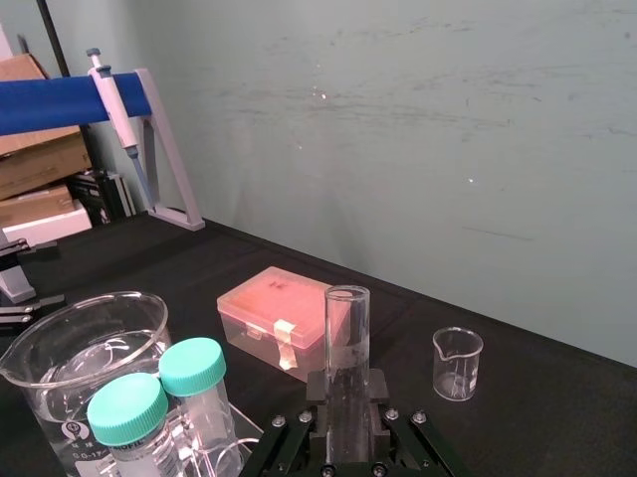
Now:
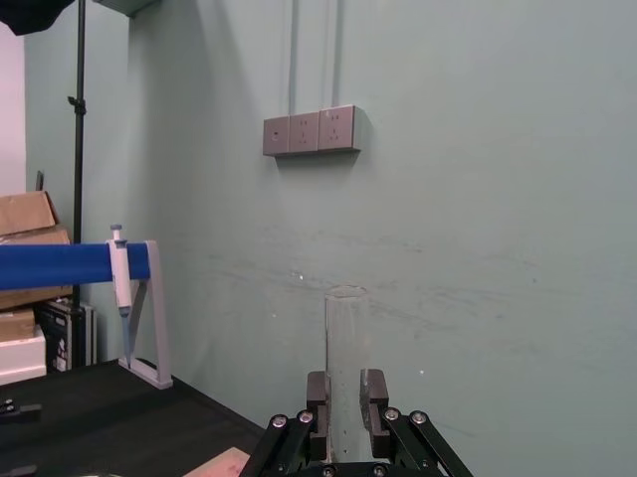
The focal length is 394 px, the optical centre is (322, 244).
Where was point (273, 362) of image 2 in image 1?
[306, 197]
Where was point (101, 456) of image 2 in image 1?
[144, 292]
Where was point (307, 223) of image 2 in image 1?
[321, 25]
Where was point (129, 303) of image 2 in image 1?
[135, 143]
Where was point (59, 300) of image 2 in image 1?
[86, 173]
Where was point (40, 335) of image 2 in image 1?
[80, 208]
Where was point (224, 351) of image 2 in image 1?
[255, 195]
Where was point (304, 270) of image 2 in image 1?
[325, 87]
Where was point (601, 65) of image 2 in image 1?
out of view
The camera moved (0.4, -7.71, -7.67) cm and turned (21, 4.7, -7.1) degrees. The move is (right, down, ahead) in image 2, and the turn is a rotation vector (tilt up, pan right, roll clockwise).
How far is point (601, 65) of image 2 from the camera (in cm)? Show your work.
In image 1: out of view, so can't triangulate
Depth ≈ 57.2 cm
